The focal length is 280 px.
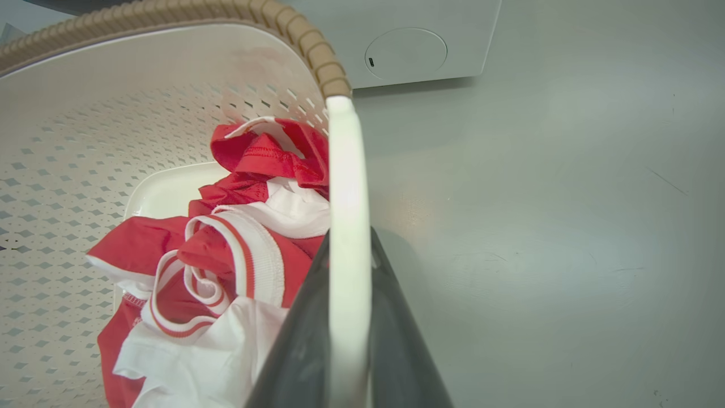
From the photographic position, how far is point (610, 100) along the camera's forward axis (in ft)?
0.759
